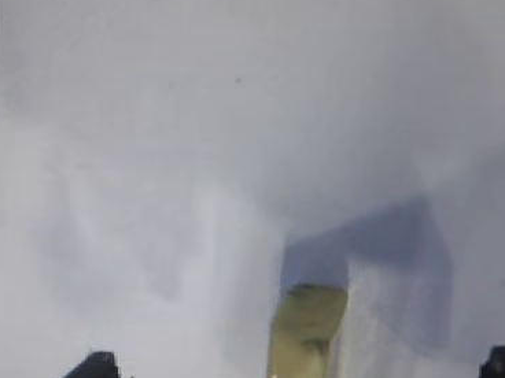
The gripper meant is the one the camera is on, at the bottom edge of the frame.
gripper tip distance to the pale yellow eraser at 310,311 (centimetres) = 1.3
